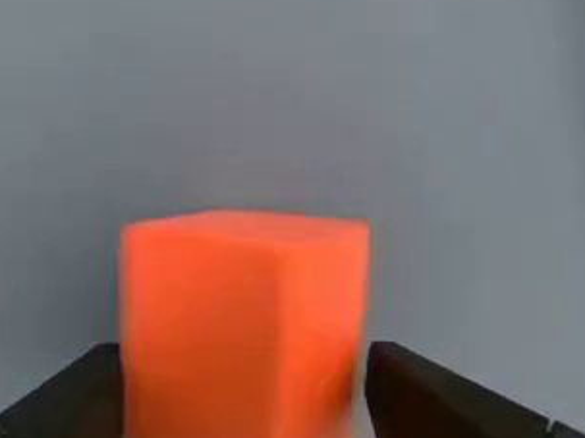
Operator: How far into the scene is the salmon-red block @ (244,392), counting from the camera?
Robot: about 3 inches
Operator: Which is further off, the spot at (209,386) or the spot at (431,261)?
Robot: the spot at (431,261)
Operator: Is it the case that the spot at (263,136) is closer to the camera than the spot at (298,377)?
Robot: no
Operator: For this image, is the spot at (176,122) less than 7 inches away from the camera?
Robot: yes
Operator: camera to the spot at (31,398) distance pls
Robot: about 3 inches
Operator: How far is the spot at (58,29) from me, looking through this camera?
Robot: about 4 inches
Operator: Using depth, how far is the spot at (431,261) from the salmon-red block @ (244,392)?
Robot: about 2 inches
